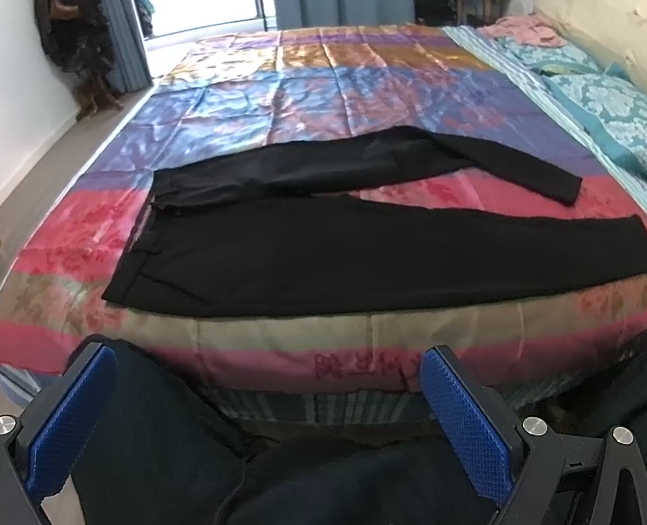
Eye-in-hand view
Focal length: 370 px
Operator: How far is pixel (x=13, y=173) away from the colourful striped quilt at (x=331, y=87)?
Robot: 2022 mm
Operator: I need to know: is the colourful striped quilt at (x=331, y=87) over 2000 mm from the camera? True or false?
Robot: false
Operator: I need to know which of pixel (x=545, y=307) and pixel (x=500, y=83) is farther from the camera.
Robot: pixel (x=500, y=83)
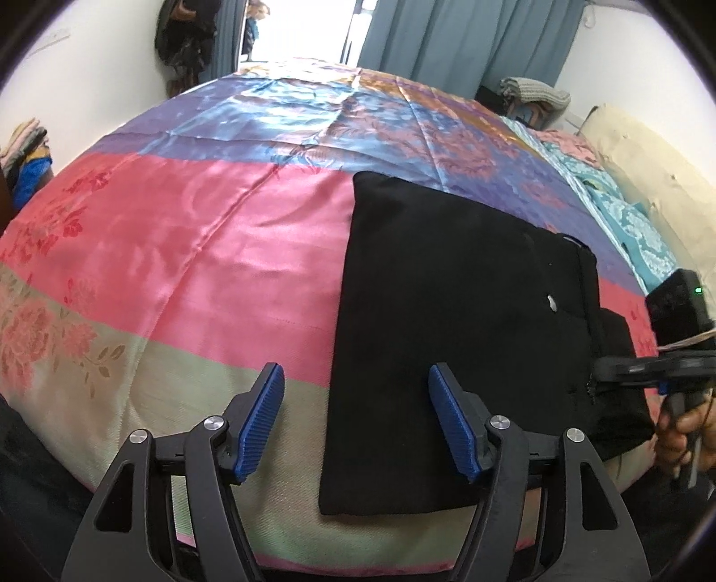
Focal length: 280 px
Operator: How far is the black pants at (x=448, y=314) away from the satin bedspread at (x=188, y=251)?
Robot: 192 mm
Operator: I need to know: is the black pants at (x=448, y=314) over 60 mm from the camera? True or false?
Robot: true
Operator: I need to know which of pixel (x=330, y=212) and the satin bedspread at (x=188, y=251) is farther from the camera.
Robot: pixel (x=330, y=212)
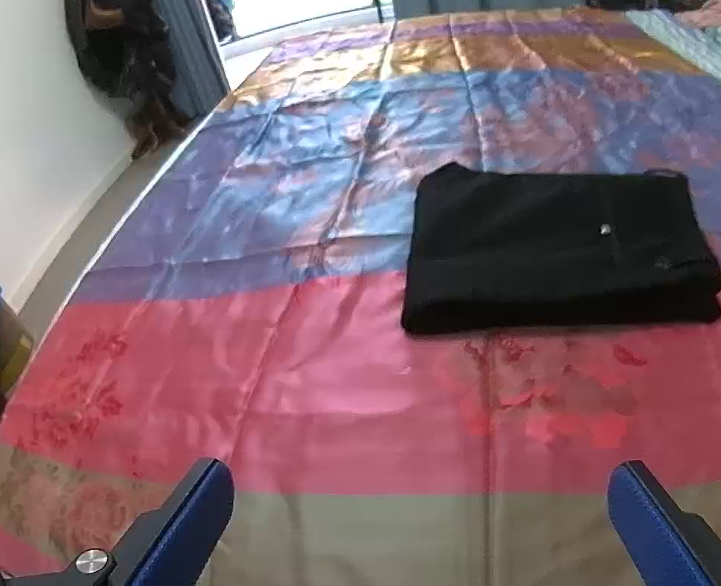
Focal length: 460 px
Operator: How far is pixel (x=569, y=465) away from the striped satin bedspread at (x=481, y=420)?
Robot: 76 mm
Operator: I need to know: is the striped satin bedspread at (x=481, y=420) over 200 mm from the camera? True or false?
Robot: true
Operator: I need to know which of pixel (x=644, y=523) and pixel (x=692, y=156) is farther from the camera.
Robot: pixel (x=692, y=156)
